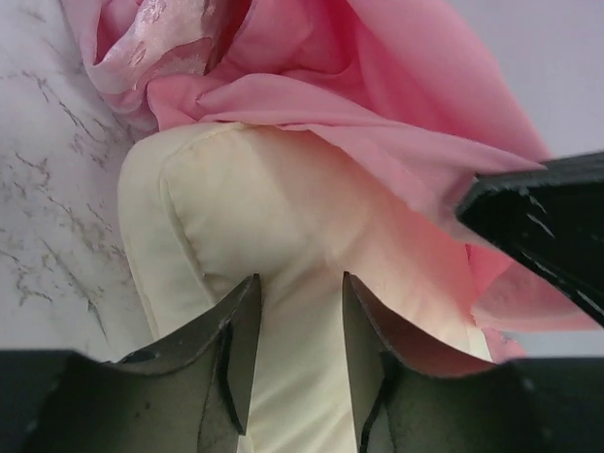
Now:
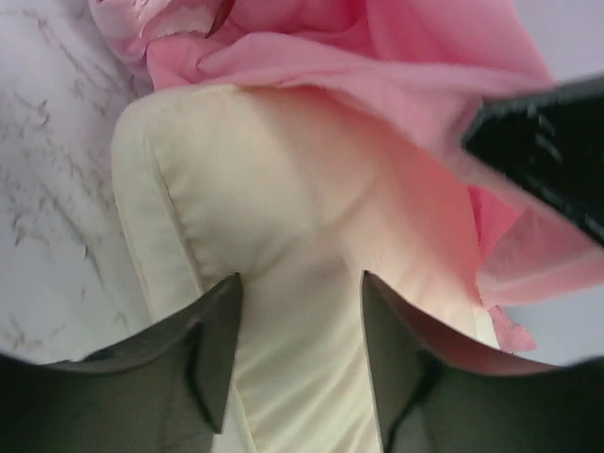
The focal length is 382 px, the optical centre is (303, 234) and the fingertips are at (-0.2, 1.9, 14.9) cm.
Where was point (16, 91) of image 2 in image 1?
[18, 152]
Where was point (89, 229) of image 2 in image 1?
[92, 282]
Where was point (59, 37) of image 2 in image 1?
[58, 95]
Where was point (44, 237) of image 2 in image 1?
[47, 295]
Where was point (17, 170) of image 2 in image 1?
[20, 230]
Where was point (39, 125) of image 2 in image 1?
[40, 183]
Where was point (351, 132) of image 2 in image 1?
[350, 174]
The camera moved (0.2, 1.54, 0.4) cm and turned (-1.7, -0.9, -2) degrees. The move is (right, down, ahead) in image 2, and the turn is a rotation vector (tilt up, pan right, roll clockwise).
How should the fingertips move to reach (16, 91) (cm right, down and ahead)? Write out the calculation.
In image 1: (18, 152)
Lens distortion: small
Without the rotation = (18, 152) rotated by (1.7, 0.9, 2) degrees = (28, 131)
Shift in y = 131 - 91 = 40 px
Pixels from centre = 131 - 234 = -103 px
Depth = (focal length * move down - pixels from centre * move ahead) / shift = (382 * 1.54 - (-103) * 0.4) / 40 = (588.28 - (-41.2)) / 40 = 629.48 / 40 = 15.7 cm
Right of the camera ~ -12.0 cm
Down from the camera ~ -5.9 cm
From the fingertips = (right, down, depth) - fingertips = (-12.0, -5.9, 15.7) - (-0.2, 1.9, 14.9) = (-11.8, -7.8, 0.8) cm
Would the fingertips close on that exact spot? no
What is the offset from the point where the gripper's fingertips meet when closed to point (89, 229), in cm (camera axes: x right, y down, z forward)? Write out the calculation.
In image 1: (92, 282)
Lens distortion: small
Without the rotation = (92, 282) rotated by (1.7, 0.9, 2) degrees = (99, 263)
Shift in y = 263 - 229 = 34 px
Pixels from centre = 263 - 234 = 29 px
Depth = (focal length * move down - pixels from centre * move ahead) / shift = (382 * 1.54 - 29 * 0.4) / 34 = (588.28 - 11.6) / 34 = 576.68 / 34 = 17.0 cm
Right of the camera = (x - centre x) * depth / focal length = (89 - 303) * 17.0 / 382 = -9.5 cm
Down from the camera = (y - centre y) * depth / focal length = (229 - 234) * 17.0 / 382 = -0.2 cm
From the fingertips = (right, down, depth) - fingertips = (-9.5, -0.2, 17.0) - (-0.2, 1.9, 14.9) = (-9.3, -2.1, 2.1) cm
Would the fingertips close on that exact spot? no
